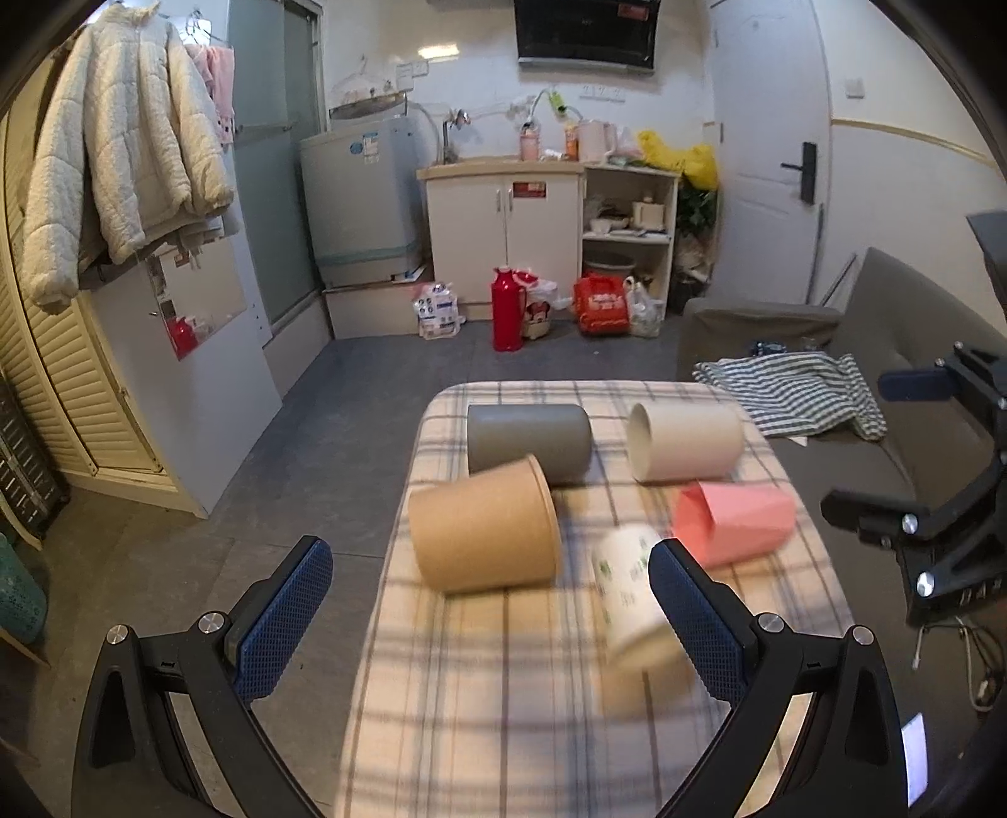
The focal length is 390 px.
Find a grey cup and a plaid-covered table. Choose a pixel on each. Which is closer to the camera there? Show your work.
Grey cup: pixel (529, 441), depth ≈ 30.8 cm
Plaid-covered table: pixel (504, 724), depth ≈ 19.0 cm
Depths: 19.0 < 30.8
Closer to the camera: plaid-covered table
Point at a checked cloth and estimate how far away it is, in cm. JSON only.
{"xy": [793, 391], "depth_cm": 71.8}
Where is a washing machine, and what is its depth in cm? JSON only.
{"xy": [359, 196], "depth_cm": 145.5}
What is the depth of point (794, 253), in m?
1.06
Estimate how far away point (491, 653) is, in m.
0.23
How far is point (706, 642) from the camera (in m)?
0.07
